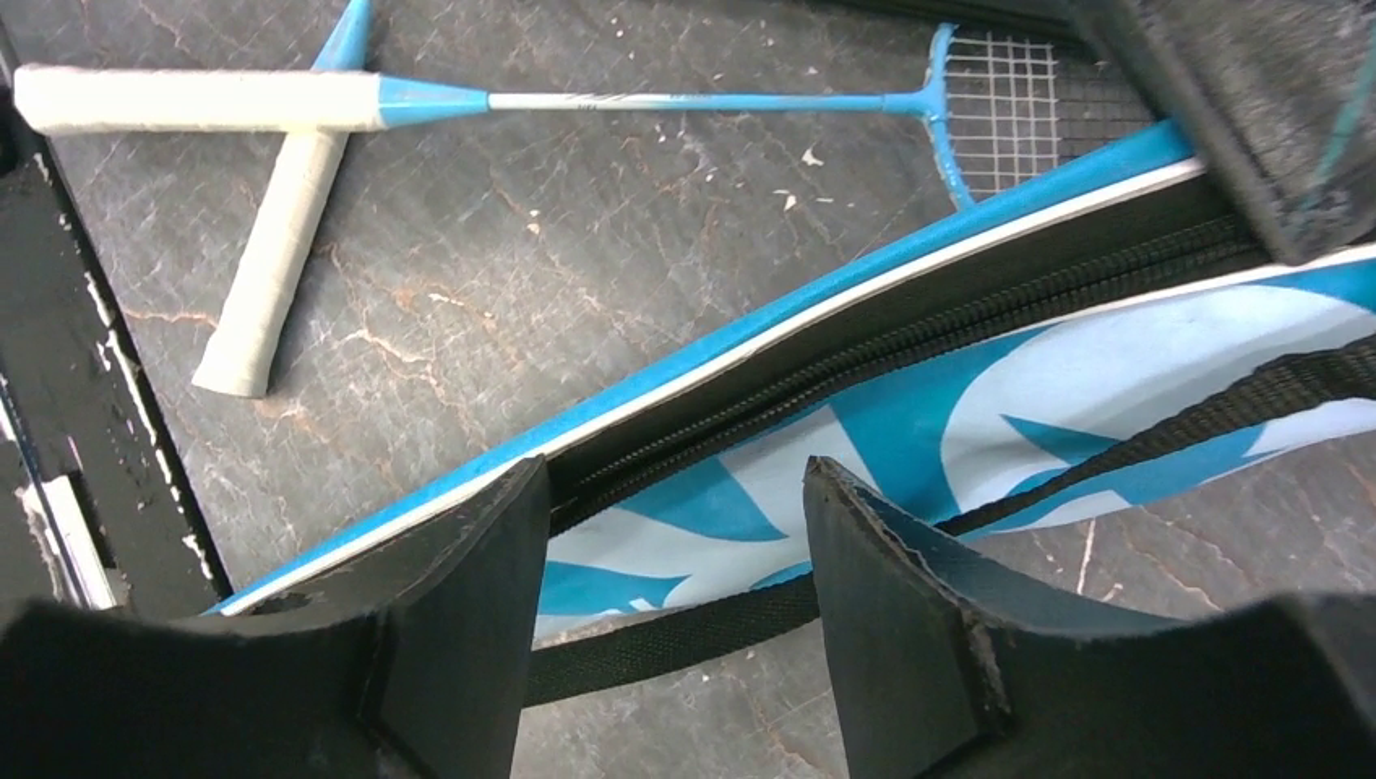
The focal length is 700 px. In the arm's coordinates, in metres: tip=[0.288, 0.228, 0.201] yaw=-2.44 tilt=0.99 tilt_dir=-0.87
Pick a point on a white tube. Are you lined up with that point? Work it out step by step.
White tube: at (73, 101)
Spot straight below the gripper: (677, 470)
Error right in the picture ≈ -0.270 m
Error up in the picture ≈ 0.163 m
Picture right, in the arm's axes = (cos(yaw), sin(yaw)) = (cos(-2.44), sin(-2.44)) = (-0.764, -0.645)
Picture up, in the arm's axes = (-sin(yaw), cos(yaw)) = (0.645, -0.764)
Move = error right × picture right + error up × picture up = -0.270 × (-0.764, -0.645) + 0.163 × (0.645, -0.764) = (0.311, 0.050) m
Target = tip + move = (0.288, 0.228) + (0.311, 0.050) = (0.599, 0.278) m
Distance to move = √(0.311² + 0.050²) = 0.315 m
Lined up (within 0.02 m)? 0.315 ≥ 0.02, so no
